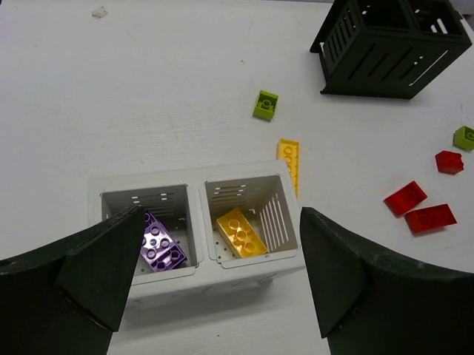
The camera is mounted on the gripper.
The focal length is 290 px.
<question>True or false: from the camera, it is false that the purple lego near [161, 253] is left of the yellow lego near [235, 231]?</question>
<answer>False</answer>
<question>Does nudging the yellow lego near [235, 231] toward the right edge of the picture mean closing in on the purple lego near [161, 253] sideways?</question>
<answer>No</answer>
